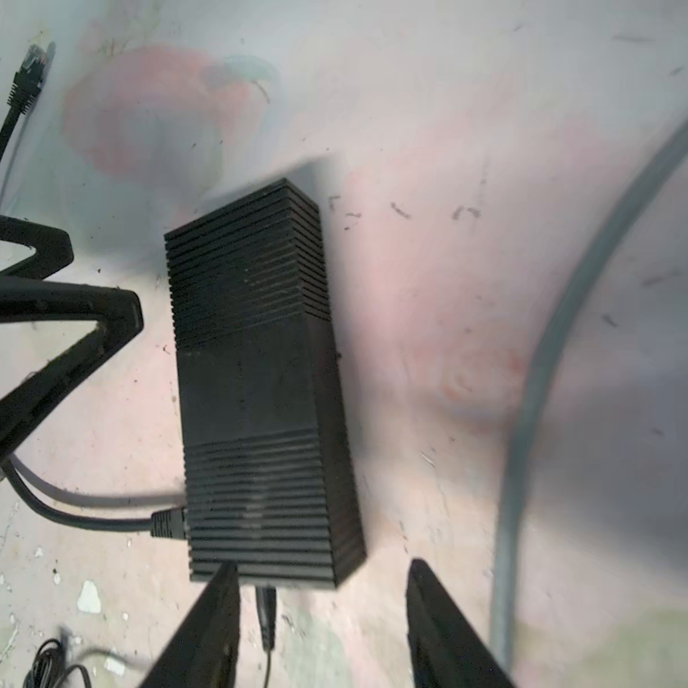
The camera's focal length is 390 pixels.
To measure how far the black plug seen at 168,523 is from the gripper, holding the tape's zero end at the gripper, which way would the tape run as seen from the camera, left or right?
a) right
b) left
b) left
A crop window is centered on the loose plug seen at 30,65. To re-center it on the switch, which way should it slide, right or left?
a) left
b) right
b) right
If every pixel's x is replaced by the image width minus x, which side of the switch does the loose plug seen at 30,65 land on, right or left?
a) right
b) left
a) right
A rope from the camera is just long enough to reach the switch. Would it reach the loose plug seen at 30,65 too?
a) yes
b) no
b) no
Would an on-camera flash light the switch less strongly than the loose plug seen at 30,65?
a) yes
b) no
b) no
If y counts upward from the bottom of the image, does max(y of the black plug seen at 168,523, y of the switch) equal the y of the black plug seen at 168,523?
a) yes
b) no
b) no
